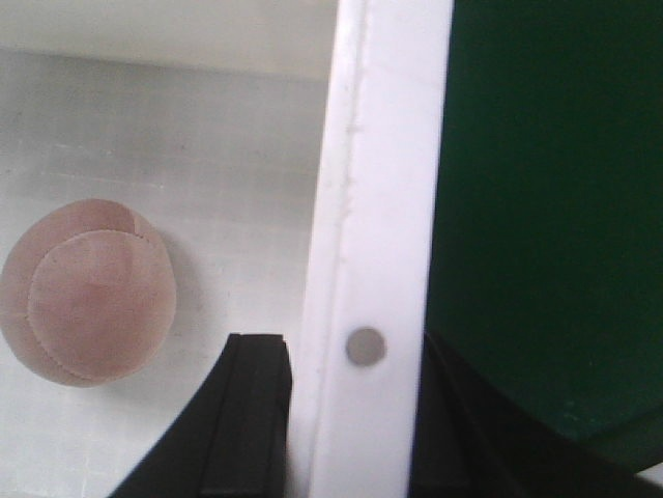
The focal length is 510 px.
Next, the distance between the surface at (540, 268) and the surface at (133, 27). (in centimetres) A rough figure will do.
I'd say 27 cm.

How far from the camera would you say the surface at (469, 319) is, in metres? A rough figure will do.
It's roughly 0.31 m from the lens.

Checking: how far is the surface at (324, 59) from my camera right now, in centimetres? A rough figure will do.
26 cm from the camera.

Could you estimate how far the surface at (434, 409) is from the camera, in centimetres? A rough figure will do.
9 cm.

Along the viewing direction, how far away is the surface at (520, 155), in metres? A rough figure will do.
0.35 m or so.

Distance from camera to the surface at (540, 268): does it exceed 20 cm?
yes

